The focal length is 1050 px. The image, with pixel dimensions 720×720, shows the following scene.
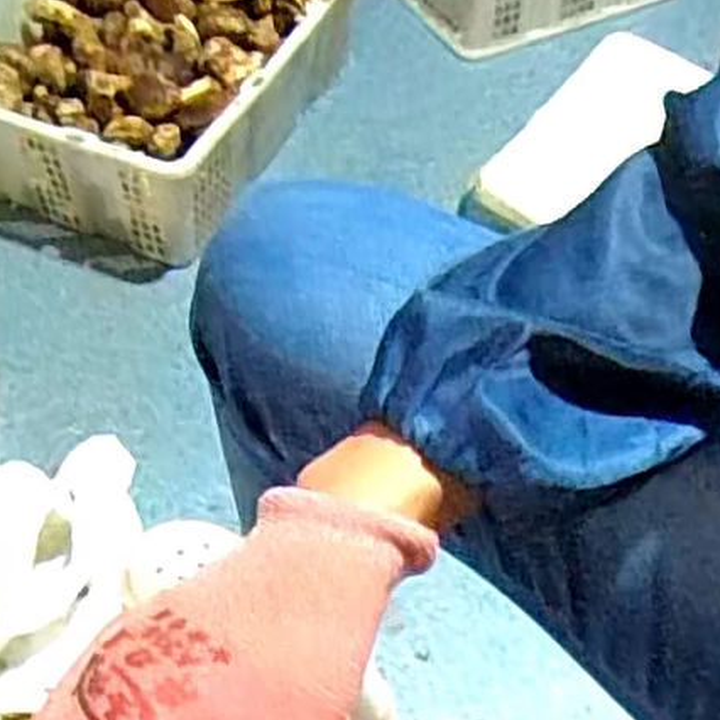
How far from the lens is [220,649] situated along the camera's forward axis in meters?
0.29

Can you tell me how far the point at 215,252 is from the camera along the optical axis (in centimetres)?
43.2

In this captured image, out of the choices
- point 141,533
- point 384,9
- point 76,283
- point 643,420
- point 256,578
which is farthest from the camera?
point 384,9

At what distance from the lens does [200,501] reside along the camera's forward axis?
914mm

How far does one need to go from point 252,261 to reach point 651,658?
22.6 cm

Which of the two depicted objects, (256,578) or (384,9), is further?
(384,9)

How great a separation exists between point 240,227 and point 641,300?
0.17 meters

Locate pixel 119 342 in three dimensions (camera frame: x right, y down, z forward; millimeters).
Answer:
(-235, -17, 1019)

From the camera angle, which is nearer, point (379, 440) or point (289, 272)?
point (379, 440)

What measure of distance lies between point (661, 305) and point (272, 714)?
0.18 m

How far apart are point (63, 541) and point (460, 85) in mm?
745

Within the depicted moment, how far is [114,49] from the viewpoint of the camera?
1120 millimetres

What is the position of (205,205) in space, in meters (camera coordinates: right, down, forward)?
(-0.158, -0.158, 1.067)

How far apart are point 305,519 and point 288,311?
11.5 cm

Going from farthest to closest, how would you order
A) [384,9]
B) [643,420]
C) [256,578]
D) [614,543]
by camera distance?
[384,9], [614,543], [643,420], [256,578]

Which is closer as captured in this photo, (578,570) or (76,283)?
(578,570)

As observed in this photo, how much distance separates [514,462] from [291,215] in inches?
6.03

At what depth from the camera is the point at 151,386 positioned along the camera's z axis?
99.5 cm

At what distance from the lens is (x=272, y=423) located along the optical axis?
44.7 centimetres

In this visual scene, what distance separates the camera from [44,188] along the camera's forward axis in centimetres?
105.6

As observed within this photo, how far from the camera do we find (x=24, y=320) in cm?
100.7

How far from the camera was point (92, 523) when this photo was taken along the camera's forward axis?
0.84 m

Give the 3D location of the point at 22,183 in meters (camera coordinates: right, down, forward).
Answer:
(-0.345, -0.181, 1.063)
